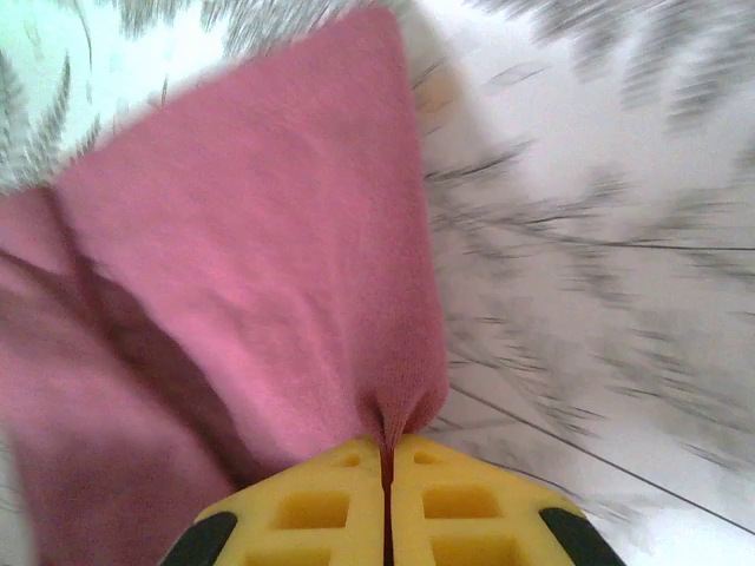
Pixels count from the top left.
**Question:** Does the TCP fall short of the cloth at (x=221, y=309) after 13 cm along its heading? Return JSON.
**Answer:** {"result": false}

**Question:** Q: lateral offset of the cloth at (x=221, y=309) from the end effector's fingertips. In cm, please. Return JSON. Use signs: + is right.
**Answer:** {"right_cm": -4.9}

